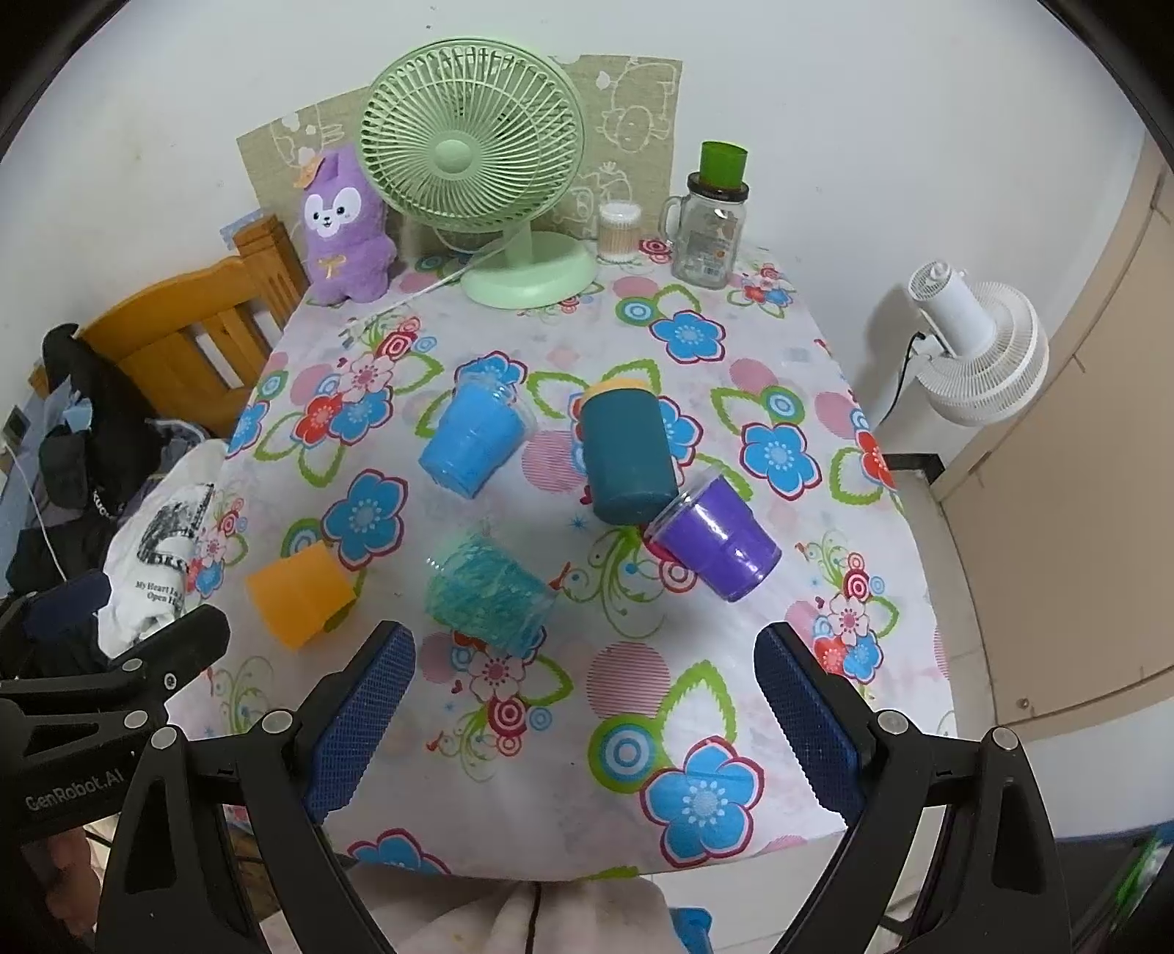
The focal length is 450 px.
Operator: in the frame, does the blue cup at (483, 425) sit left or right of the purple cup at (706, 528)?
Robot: left
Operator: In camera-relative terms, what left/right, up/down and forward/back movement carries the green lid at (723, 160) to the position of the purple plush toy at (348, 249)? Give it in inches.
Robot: 17.5 to the left, 1.9 down and 3.3 forward
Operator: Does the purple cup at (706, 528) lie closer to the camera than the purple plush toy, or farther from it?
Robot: closer
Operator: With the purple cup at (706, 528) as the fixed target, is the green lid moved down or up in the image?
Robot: down
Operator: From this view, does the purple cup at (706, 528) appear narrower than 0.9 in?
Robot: no
